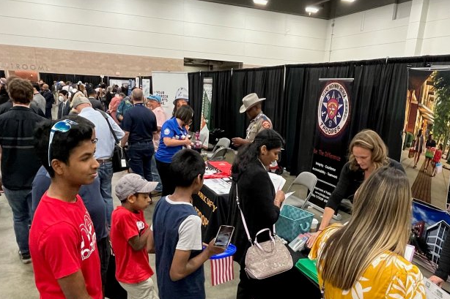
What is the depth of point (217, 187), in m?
3.873
